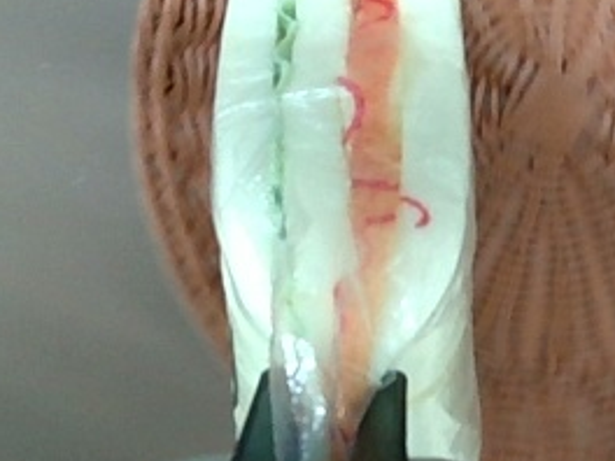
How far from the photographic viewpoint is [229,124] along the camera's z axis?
0.572ft

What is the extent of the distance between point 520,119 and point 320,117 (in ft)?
0.593

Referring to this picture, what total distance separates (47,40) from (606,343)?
0.847 feet

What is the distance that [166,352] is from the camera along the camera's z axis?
0.416m

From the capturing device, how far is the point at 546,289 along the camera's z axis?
13.73 inches

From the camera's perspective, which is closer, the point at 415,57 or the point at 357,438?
the point at 357,438

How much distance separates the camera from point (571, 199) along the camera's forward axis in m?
0.334

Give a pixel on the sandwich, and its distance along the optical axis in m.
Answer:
(345, 185), 0.160 m

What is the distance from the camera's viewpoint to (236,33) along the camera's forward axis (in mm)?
186

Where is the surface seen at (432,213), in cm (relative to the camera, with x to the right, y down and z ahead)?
(2.2, -0.3, 15.4)

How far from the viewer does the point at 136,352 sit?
420mm

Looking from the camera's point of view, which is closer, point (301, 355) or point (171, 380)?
point (301, 355)

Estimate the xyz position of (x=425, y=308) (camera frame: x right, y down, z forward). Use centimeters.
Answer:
(1.9, 1.2, 14.9)

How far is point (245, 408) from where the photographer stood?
0.155 meters

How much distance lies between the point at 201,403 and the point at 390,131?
28.1 cm

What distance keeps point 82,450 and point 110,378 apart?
0.134 ft

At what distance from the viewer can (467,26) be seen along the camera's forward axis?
323mm

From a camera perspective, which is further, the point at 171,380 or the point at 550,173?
the point at 171,380
